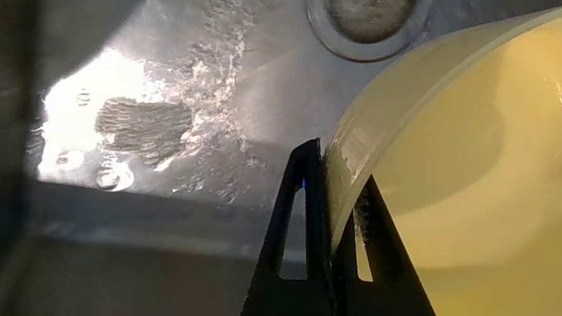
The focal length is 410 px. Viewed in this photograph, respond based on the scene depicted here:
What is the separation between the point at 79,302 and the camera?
0.987 ft

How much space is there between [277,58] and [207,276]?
0.652 ft

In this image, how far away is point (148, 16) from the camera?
29.6cm

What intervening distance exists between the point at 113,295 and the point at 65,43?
189 millimetres

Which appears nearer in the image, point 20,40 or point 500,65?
point 500,65

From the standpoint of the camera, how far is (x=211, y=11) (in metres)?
0.306

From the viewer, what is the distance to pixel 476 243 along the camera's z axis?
160 mm

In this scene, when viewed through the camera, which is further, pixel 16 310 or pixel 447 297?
pixel 16 310

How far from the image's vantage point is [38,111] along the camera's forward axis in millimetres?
298

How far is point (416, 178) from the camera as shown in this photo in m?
0.155

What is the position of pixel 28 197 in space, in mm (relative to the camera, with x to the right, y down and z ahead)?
(-198, 31, 320)

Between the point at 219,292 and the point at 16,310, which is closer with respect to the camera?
the point at 16,310

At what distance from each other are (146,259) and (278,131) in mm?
161

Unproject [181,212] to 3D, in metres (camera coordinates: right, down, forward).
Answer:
(-0.090, 0.049, 0.373)

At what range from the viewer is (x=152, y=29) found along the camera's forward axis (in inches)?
11.82

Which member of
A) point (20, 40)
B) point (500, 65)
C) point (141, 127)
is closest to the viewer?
point (500, 65)

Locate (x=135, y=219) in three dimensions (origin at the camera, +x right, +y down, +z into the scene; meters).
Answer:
(-0.128, 0.054, 0.361)

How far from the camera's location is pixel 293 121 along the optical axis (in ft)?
1.196

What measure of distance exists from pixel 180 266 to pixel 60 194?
11.6cm

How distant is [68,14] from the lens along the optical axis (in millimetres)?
280

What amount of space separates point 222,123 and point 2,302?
0.669ft

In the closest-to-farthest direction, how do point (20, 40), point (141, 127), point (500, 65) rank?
point (500, 65), point (20, 40), point (141, 127)

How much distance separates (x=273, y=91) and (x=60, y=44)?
0.160 metres
